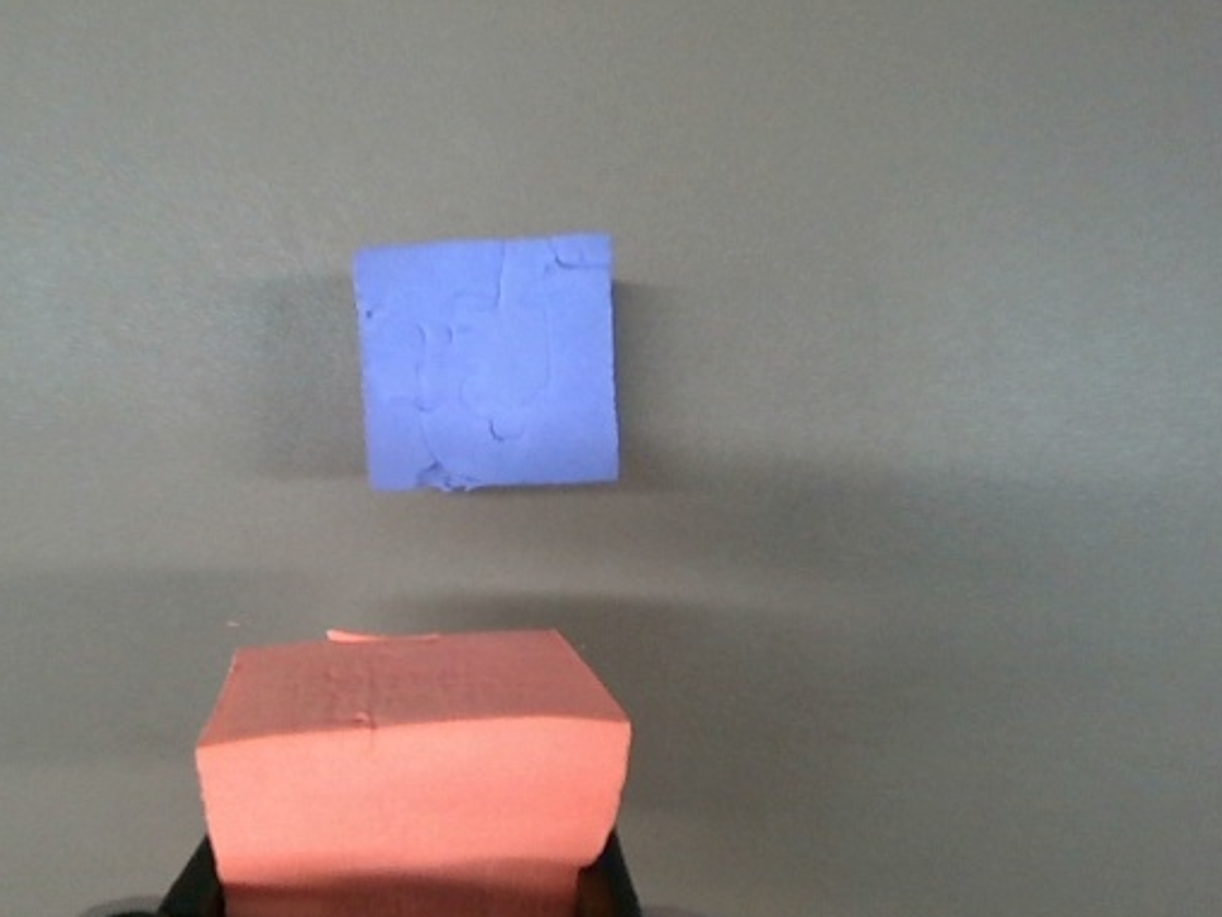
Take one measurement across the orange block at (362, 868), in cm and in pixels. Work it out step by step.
True span ~ 5.2 cm
Edges: (220, 868), (578, 868)
Span in the image = 578 - 220 = 358 px
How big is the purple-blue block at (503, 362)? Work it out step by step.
True span ~ 5.9 cm
Edges: (364, 370), (611, 357)
Span in the image = sqrt((611 - 364)**2 + (370 - 357)**2) = 247 px
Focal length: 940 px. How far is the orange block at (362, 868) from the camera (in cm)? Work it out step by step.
Depth = focal length * true span / span in the image = 940 * 5.2 / 358 = 13.7 cm
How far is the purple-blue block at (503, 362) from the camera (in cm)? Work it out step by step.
Depth = focal length * true span / span in the image = 940 * 5.9 / 247 = 22.5 cm
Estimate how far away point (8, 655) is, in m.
0.295
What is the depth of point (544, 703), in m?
0.140
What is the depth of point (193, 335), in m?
0.280
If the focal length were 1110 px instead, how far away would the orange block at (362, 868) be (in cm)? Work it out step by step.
Depth = focal length * true span / span in the image = 1110 * 5.2 / 358 = 16.1 cm
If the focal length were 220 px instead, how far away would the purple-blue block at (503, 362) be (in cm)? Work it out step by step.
Depth = focal length * true span / span in the image = 220 * 5.9 / 247 = 5.3 cm
